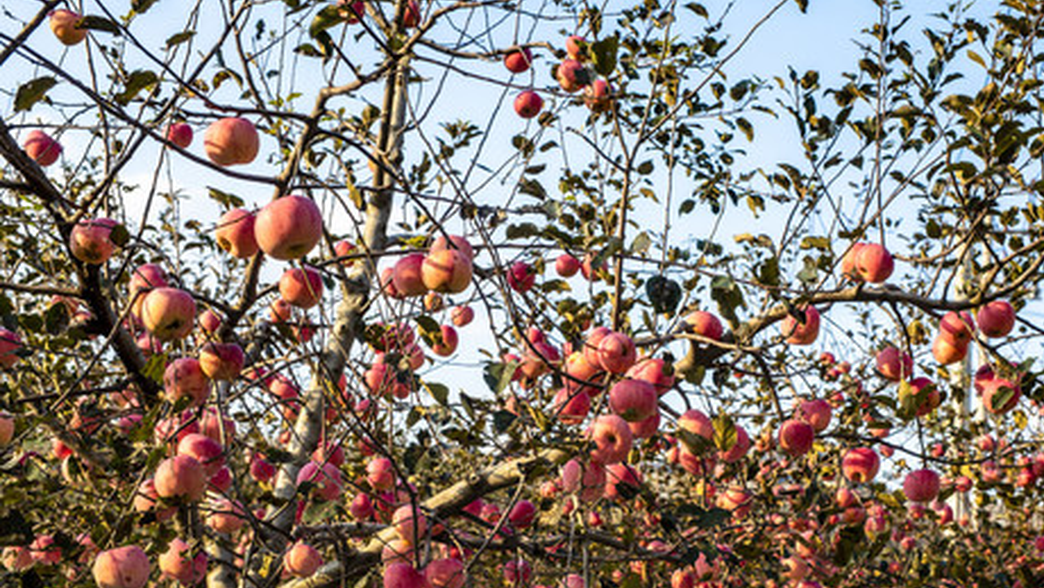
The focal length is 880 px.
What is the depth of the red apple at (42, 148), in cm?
253.3
